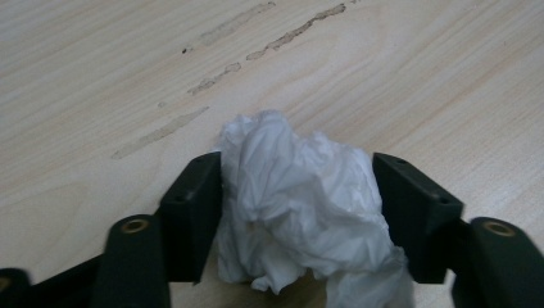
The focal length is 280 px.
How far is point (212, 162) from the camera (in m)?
0.087
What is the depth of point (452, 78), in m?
0.132
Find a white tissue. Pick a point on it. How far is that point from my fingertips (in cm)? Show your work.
Where the fingertips would meet: pixel (295, 172), depth: about 11.4 cm
White tissue: pixel (303, 221), depth: about 7.3 cm
Forward = object depth - fingertip depth = 7.3 - 11.4 = -4.1 cm
Right of the fingertips: about -0.1 cm
Down from the fingertips: about 1.0 cm
Distance = sqrt(forward^2 + right^2 + down^2) = sqrt((-4.1)^2 + (-0.1)^2 + 1.0^2) = 4.2 cm
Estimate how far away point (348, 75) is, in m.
0.135
